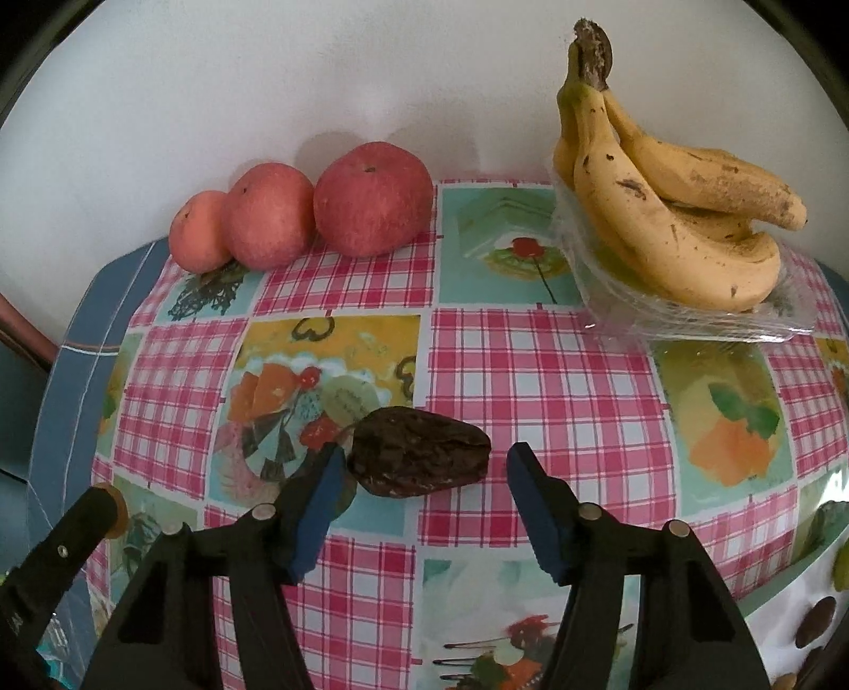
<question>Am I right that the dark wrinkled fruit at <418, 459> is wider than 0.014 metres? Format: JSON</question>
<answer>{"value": true}</answer>
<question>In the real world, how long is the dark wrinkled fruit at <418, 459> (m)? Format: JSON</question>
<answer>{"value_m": 0.053}</answer>
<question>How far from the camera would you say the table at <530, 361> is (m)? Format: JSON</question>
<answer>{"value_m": 0.158}</answer>
